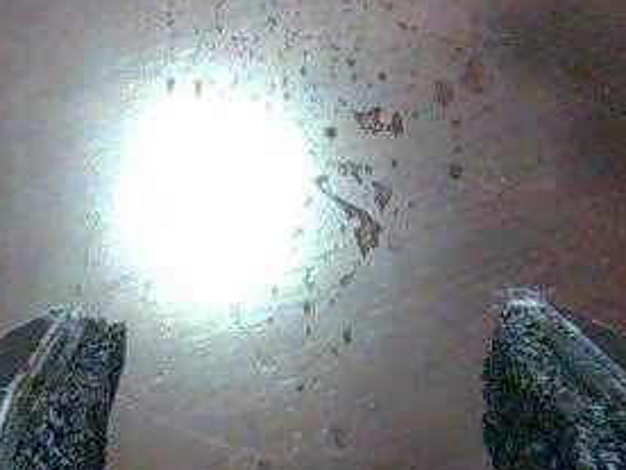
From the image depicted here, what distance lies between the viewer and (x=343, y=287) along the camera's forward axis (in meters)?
0.144

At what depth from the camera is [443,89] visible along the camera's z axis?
0.165 metres

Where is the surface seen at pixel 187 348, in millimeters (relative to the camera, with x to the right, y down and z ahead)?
(-19, 17, 137)

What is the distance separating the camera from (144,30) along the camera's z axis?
166mm

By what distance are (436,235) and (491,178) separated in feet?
0.049

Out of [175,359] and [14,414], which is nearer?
[14,414]

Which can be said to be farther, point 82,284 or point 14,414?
point 82,284

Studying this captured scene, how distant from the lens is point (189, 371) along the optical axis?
13.6cm

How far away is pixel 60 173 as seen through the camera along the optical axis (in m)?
0.149

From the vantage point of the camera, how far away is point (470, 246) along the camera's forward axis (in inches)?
5.93

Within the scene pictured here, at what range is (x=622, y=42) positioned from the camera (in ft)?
0.573

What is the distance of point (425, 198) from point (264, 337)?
3.6cm

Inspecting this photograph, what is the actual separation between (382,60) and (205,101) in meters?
0.033

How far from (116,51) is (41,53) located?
1.3cm

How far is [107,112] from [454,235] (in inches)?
2.41

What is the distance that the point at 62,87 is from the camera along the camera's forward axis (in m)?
0.158

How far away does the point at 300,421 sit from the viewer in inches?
5.26

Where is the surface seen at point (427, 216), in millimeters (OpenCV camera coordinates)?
(18, -3, 152)

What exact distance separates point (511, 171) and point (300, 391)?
5.3 cm

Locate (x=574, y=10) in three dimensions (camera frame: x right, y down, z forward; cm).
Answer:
(4.8, -4.1, 17.7)
